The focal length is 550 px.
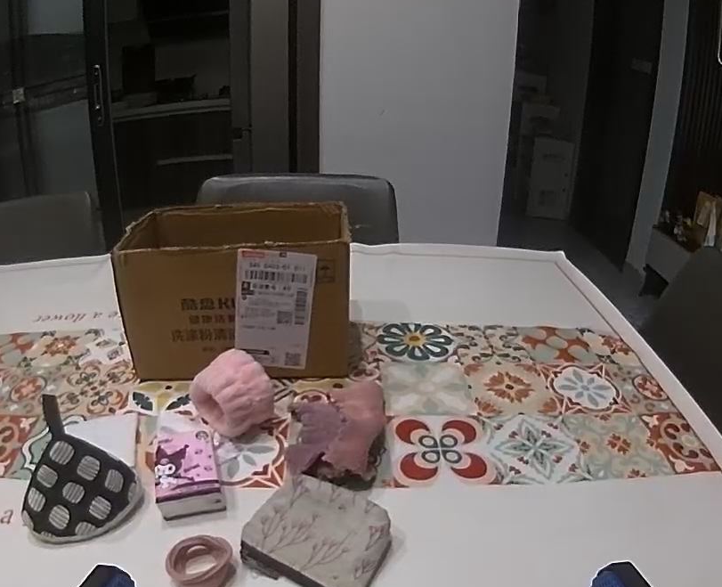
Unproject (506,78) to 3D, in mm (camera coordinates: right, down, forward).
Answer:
(438, -683, 1581)

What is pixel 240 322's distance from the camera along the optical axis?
52.9cm

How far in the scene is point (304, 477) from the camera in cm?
38.9

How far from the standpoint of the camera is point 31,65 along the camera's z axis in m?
1.588

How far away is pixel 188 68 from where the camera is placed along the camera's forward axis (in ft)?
11.794

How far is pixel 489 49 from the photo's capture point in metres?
1.543

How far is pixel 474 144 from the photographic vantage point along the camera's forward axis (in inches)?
65.86

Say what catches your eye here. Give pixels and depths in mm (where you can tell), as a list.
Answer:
- crumpled pink-purple cloth [342, 431]: 417 mm
- fluffy pink band [231, 393]
- pink tissue pack [188, 475]: 390 mm
- open cardboard box [224, 297]: 517 mm
- black spotted pot holder [79, 489]: 355 mm

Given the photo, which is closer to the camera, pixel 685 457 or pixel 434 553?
pixel 434 553

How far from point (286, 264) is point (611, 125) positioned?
3.269m

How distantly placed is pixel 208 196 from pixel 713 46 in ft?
8.329

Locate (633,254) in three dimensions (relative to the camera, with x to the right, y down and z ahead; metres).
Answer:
(1.508, -0.276, 2.812)

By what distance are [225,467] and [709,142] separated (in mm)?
2842

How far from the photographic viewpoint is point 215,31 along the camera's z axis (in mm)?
3469

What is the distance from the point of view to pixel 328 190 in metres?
0.970

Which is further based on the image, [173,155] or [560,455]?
[173,155]

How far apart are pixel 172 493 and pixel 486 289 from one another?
551 millimetres

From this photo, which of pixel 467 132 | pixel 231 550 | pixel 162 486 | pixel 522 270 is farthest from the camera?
pixel 467 132
